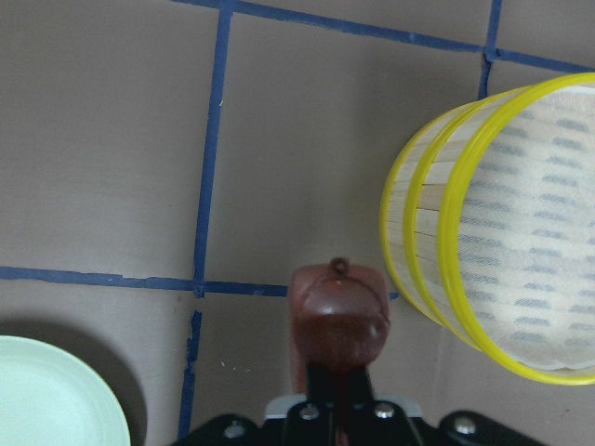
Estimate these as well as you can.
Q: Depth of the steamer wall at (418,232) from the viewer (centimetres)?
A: I'd say 32.5 centimetres.
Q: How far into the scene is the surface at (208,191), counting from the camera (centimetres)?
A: Maybe 37.5 centimetres.
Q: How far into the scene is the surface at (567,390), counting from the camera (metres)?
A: Approximately 0.456 metres.
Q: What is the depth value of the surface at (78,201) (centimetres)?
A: Roughly 35.7 centimetres from the viewpoint.
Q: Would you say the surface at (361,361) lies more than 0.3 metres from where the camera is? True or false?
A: False.
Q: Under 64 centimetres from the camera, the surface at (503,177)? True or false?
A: True.
